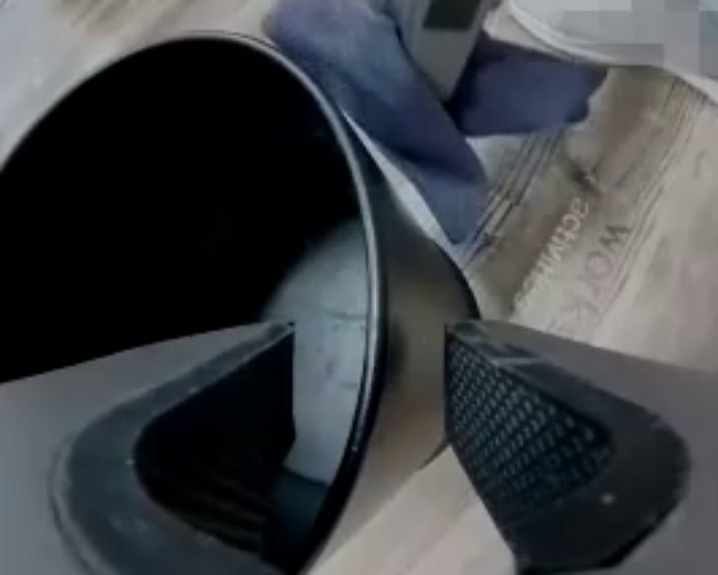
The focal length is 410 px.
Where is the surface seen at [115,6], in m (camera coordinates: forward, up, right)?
(0.651, 0.548, -0.540)

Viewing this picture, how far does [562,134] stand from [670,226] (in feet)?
0.396

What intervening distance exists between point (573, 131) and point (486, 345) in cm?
30.2

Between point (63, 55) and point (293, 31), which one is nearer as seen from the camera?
point (293, 31)

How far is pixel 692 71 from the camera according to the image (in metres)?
0.256

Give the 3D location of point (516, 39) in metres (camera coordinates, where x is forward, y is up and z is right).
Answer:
(0.345, 0.242, 0.165)

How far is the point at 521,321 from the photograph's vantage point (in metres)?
0.319

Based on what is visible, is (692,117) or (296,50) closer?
(296,50)

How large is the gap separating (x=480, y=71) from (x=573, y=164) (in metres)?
0.202

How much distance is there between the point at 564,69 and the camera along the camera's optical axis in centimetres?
15.9

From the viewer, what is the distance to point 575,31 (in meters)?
0.305

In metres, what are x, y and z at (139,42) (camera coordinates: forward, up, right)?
(0.576, 0.398, -0.398)

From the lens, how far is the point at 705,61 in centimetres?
23.3

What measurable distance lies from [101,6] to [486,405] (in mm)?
1038

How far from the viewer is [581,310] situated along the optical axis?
0.305 m

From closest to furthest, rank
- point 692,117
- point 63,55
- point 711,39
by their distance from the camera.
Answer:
1. point 711,39
2. point 692,117
3. point 63,55

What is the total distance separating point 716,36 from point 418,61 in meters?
0.278

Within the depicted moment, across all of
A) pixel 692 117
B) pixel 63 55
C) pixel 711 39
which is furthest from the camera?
pixel 63 55

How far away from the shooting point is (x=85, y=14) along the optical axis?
0.692 m

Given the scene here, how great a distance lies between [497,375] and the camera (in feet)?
0.313

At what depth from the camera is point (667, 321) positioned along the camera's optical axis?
0.919 feet

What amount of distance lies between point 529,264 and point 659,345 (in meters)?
0.118

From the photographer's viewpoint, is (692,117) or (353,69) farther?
(692,117)
